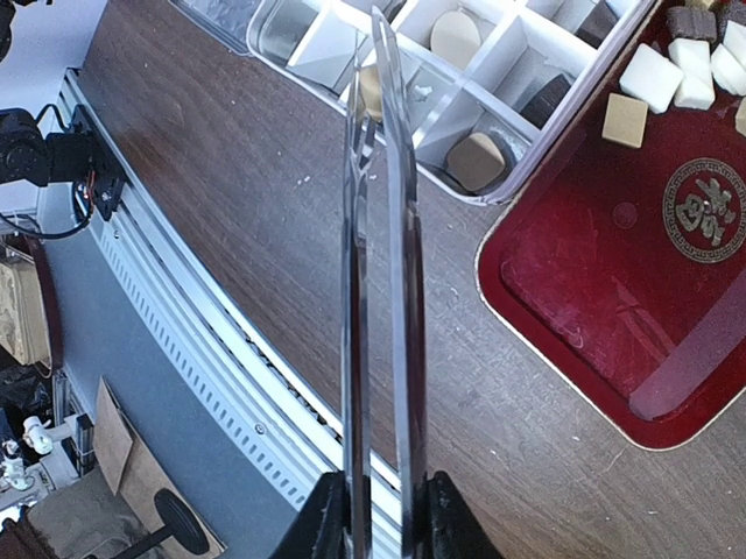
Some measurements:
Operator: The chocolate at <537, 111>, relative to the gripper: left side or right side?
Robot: Right
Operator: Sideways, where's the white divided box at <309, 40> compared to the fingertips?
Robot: 4.0cm to the left
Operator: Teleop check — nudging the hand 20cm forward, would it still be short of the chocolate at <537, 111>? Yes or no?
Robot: No
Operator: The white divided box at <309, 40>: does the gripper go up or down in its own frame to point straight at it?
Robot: Up
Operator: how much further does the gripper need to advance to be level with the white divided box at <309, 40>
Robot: 16.1cm
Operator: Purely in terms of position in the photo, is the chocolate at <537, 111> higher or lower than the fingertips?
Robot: Higher
